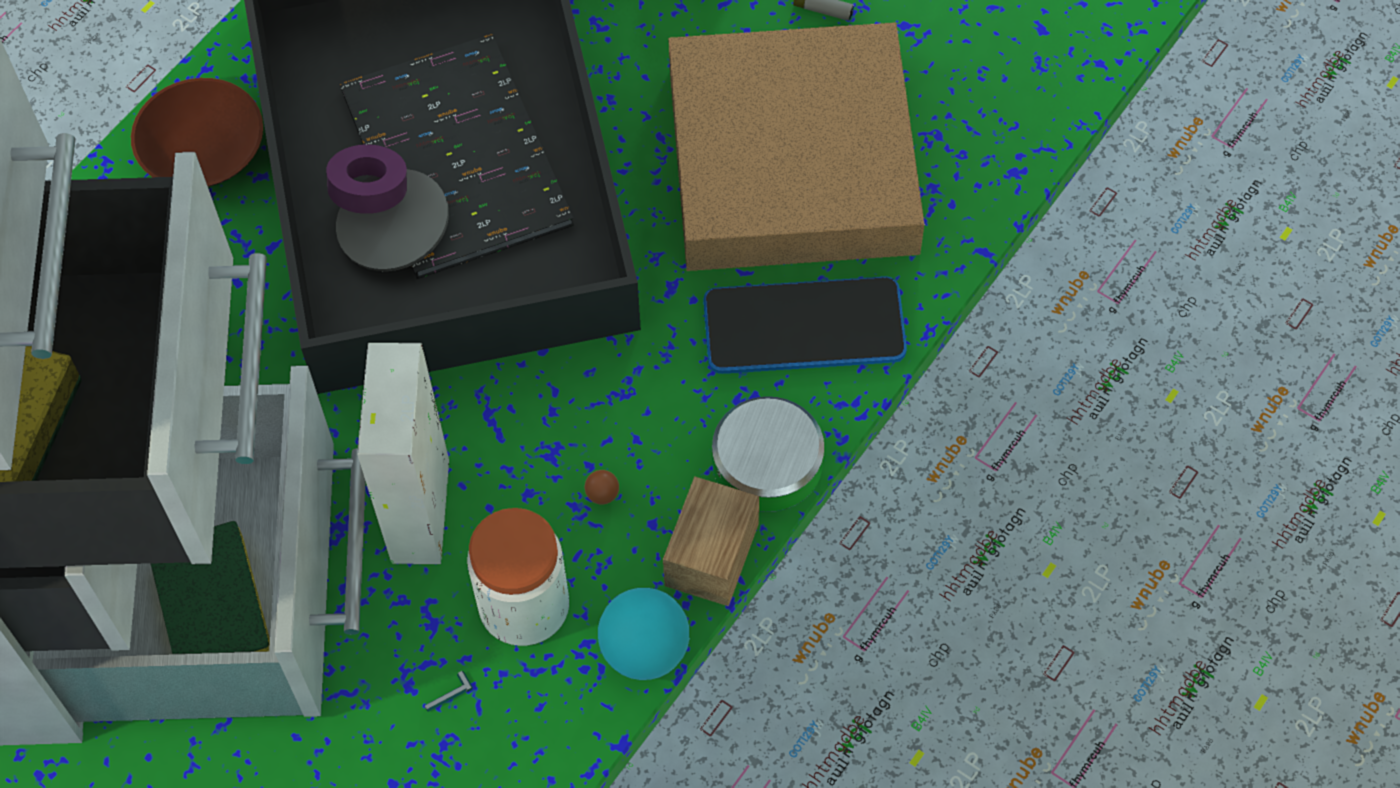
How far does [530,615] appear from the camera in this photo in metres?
1.706

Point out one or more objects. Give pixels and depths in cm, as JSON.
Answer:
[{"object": "ball", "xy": [601, 487], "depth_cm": 179.2}, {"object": "phone", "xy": [804, 325], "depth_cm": 187.4}]

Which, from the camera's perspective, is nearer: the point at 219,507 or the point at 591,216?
the point at 219,507

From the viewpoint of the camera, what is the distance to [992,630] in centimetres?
270.0

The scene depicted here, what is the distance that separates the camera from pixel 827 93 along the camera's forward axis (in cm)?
192.8

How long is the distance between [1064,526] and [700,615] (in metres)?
1.076

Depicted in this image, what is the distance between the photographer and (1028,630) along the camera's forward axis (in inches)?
106.27

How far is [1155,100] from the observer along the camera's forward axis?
3.032 metres

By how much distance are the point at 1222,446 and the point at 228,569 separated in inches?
56.33

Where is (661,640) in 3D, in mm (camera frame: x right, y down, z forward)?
(-28, 176, 1697)

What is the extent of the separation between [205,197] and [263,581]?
386 mm

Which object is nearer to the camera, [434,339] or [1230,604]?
[434,339]

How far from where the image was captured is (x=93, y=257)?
155.4cm

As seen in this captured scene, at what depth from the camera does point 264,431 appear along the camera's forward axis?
178.4 centimetres

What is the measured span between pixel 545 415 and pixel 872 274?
288 mm

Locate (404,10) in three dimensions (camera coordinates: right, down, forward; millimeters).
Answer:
(-252, -327, 2026)

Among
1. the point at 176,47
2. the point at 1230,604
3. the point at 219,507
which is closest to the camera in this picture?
the point at 219,507

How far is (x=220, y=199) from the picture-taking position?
194.4 centimetres
